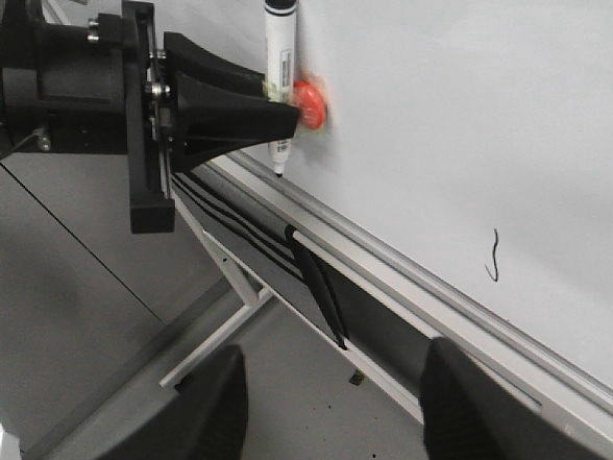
Query: Is the marker at (278, 15) less than 0.3 m from where the fingers end?
Result: Yes.
